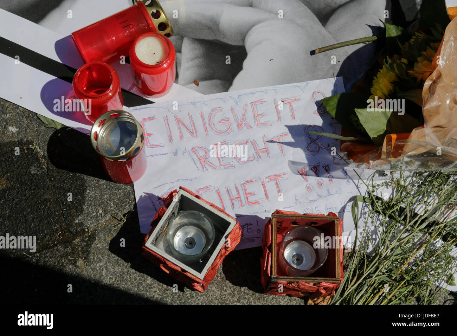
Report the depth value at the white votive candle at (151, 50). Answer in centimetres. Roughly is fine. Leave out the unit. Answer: 63
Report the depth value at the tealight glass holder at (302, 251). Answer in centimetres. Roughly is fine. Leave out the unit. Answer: 63
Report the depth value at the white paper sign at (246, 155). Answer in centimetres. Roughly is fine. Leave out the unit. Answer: 67
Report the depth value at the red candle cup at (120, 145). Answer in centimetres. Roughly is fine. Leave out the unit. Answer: 62
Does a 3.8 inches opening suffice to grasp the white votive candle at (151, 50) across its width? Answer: yes
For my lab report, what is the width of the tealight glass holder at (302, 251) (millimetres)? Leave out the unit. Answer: 63
